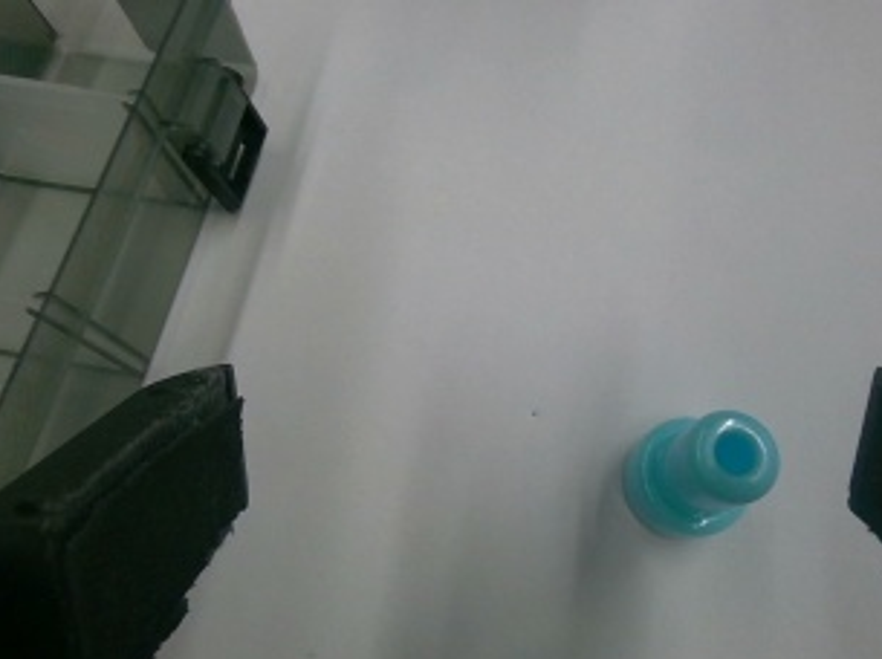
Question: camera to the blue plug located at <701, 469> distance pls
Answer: 11.5 cm.

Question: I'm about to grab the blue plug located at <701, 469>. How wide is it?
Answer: 2.6 cm.

